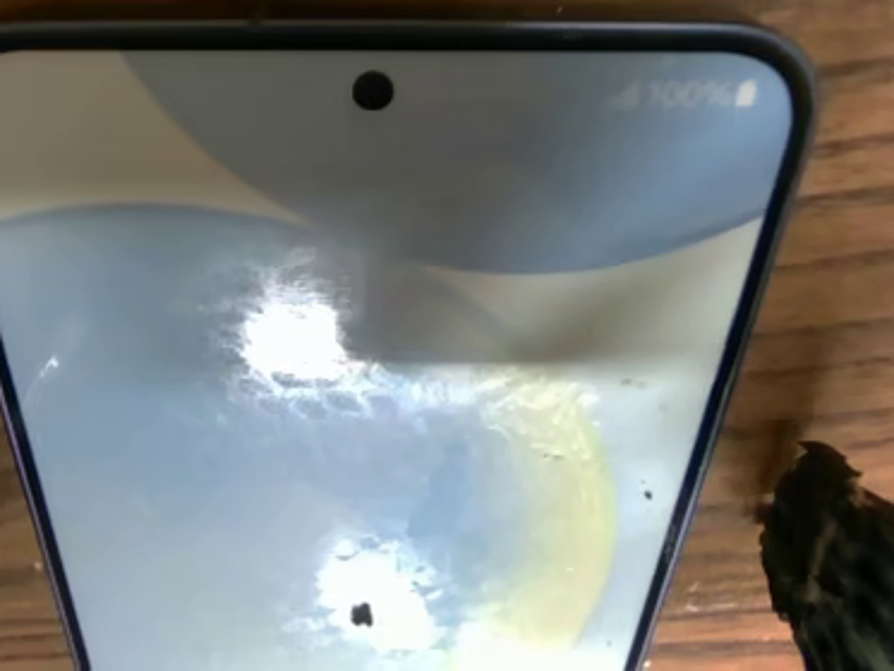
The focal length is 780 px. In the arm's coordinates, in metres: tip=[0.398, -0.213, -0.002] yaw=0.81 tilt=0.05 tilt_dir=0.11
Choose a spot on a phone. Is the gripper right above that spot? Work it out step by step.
Phone: at (375, 310)
Spot straight below the gripper: (343, 517)
Error right in the picture ≈ 0.003 m
Error up in the picture ≈ 0.033 m
Picture right, in the arm's axes = (cos(yaw), sin(yaw)) = (cos(0.81), sin(0.81)) = (0.689, 0.724)
Picture up, in the arm's axes = (-sin(yaw), cos(yaw)) = (-0.724, 0.689)
Move = error right × picture right + error up × picture up = 0.003 × (0.689, 0.724) + 0.033 × (-0.724, 0.689) = (-0.022, 0.025) m
New position = tip + move = (0.398, -0.213) + (-0.022, 0.025) = (0.376, -0.188) m
Length of the move = √((-0.022)² + 0.025²) = 0.033 m
Lined up (within 0.02 m)? 0.033 ≥ 0.02, so no
